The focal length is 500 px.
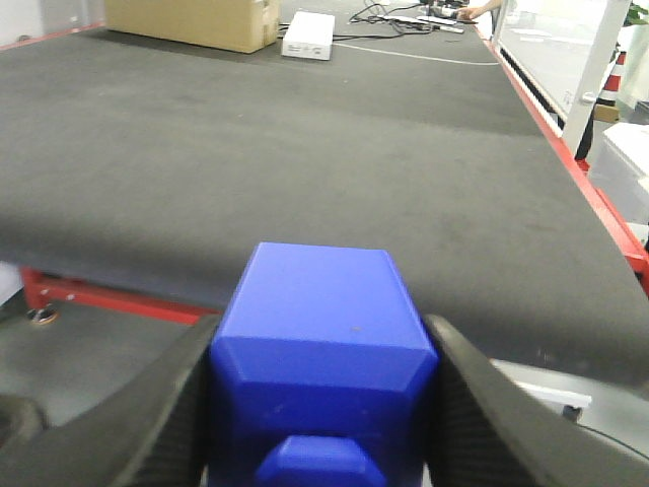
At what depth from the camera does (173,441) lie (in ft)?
0.258

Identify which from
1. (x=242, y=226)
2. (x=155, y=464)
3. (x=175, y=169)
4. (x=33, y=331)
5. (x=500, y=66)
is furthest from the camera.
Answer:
(x=500, y=66)

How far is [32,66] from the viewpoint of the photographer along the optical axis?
1.108 metres

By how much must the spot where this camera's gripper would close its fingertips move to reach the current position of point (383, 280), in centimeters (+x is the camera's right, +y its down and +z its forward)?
(1.4, -1.7, 0.5)

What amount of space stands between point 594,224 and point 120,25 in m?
1.383

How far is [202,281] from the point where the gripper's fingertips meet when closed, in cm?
47.8

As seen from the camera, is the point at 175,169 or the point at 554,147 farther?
the point at 554,147

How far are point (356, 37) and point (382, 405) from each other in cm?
193.7

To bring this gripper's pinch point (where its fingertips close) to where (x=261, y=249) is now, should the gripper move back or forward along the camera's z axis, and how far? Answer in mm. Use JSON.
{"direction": "forward", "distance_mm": 21}

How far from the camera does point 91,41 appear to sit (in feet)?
4.490

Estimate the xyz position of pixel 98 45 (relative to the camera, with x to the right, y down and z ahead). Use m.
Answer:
(-0.603, -0.484, 1.342)

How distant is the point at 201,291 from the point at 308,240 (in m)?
0.139

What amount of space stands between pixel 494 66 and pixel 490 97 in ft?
1.362

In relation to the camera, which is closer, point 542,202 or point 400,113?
point 542,202

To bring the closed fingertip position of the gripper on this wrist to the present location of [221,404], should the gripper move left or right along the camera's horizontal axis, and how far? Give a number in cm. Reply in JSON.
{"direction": "left", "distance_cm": 2.2}

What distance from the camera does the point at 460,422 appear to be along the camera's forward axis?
0.089 m

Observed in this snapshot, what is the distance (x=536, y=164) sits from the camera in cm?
89.8

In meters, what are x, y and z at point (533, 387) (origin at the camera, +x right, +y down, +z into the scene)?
(0.594, 0.458, 1.446)

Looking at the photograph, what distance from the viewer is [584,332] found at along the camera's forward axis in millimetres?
541

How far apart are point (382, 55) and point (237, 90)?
71.3cm

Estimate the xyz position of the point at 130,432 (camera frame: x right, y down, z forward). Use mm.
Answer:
(-27, 29, 70)

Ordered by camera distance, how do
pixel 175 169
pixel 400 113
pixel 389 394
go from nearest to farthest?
1. pixel 389 394
2. pixel 175 169
3. pixel 400 113

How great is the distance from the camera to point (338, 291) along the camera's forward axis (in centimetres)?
11.6

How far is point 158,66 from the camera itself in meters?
1.223

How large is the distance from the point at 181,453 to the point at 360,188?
2.201ft

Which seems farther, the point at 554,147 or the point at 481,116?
the point at 481,116

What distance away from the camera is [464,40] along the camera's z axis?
2.098 metres
